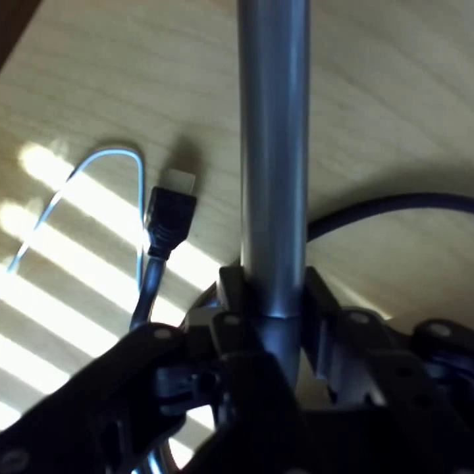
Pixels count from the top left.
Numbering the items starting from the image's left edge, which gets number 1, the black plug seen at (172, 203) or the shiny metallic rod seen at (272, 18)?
The black plug.
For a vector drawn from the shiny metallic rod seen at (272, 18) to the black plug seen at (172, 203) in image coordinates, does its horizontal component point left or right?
Left.
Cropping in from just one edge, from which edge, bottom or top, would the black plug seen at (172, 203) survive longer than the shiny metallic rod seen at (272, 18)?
Top.
